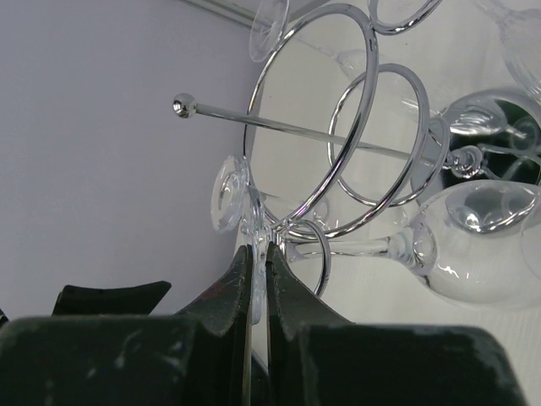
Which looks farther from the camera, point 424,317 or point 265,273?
point 424,317

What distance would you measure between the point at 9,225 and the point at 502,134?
83.0cm

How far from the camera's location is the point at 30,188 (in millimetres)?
666

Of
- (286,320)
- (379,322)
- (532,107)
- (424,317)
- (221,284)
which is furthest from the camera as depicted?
(379,322)

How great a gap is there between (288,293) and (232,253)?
0.83 metres

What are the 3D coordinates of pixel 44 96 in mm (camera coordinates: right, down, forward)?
(-448, -218, 648)

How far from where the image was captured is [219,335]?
4.3 cm

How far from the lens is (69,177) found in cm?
69.5

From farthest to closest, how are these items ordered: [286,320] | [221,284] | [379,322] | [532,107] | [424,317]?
1. [379,322]
2. [424,317]
3. [532,107]
4. [221,284]
5. [286,320]

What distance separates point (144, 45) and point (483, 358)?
82.6cm

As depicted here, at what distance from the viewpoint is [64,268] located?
72.3cm

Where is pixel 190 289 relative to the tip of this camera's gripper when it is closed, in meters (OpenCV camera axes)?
(-0.207, 0.201, 0.723)

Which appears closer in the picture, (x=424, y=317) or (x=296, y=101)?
(x=424, y=317)

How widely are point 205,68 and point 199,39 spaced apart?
64mm

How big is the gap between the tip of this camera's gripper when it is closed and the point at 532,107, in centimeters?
29.8

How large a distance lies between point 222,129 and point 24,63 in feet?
1.36

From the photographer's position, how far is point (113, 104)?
708 millimetres

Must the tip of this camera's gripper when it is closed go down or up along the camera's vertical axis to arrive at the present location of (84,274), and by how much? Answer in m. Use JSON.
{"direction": "down", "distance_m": 0.135}

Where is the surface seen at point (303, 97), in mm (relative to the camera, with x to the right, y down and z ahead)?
(64, -205, 628)

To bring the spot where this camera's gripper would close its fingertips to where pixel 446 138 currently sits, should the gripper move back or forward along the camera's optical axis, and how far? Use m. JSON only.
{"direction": "forward", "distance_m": 0.176}

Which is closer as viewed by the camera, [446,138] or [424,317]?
[446,138]

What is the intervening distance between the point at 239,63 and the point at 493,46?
1.968 ft

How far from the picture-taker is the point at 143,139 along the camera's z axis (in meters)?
0.75

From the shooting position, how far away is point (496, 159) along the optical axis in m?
0.31

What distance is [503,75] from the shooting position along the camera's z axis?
323mm

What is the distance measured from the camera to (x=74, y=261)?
73.0 centimetres

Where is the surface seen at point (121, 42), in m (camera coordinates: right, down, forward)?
(-0.314, -0.344, 0.691)
